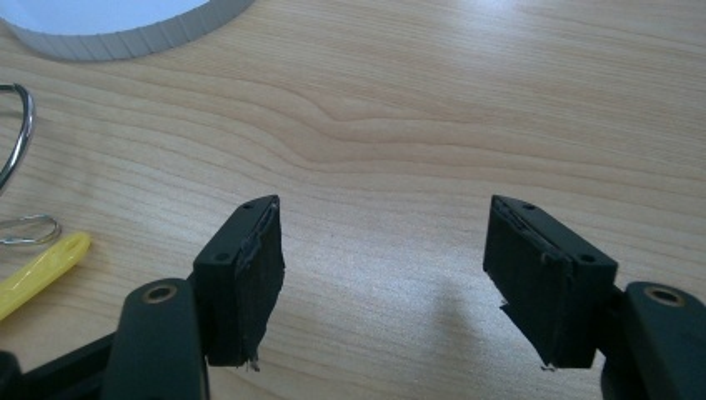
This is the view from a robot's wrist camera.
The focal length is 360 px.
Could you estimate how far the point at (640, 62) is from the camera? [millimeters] 177 millimeters
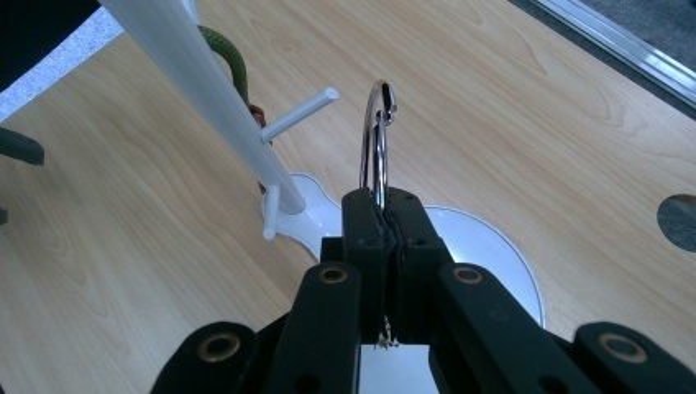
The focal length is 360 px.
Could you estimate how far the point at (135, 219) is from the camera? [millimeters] 340 millimeters
